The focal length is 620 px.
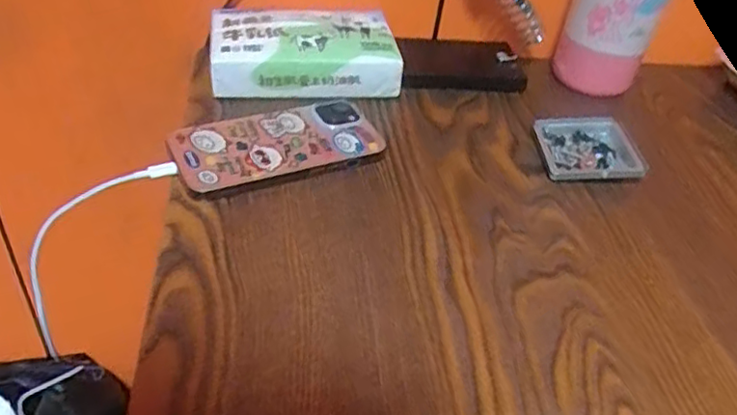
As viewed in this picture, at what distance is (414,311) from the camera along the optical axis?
34.5 centimetres

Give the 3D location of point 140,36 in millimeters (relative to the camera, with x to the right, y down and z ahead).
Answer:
(-176, -132, 482)

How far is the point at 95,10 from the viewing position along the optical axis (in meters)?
0.411

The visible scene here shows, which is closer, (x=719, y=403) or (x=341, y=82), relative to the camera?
(x=719, y=403)

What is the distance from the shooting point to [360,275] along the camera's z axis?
1.164 ft

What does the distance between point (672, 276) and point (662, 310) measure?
0.031 metres

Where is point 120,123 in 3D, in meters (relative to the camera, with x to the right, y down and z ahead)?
(-0.250, -0.085, 0.627)

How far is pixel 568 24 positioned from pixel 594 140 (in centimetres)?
11.2

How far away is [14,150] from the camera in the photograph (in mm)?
691

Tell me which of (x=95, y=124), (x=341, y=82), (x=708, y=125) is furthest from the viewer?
(x=95, y=124)

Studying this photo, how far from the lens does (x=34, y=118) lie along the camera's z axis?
0.617m

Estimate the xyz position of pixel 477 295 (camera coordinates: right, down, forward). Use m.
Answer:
(0.062, 0.050, 0.357)

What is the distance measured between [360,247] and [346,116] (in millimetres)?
111

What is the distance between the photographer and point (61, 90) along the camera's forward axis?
55.9cm

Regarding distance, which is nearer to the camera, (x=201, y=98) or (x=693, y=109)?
(x=201, y=98)

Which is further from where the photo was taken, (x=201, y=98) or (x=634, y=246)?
(x=201, y=98)

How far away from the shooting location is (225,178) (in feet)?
1.287

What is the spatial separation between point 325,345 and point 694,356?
20.3 centimetres

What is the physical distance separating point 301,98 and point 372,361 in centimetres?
21.8

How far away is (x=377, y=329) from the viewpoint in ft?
1.090

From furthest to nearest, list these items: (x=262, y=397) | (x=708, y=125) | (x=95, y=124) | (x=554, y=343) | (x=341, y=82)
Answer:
(x=95, y=124) → (x=708, y=125) → (x=341, y=82) → (x=554, y=343) → (x=262, y=397)

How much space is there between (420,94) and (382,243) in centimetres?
16.6

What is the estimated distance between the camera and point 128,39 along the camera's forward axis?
0.477 meters
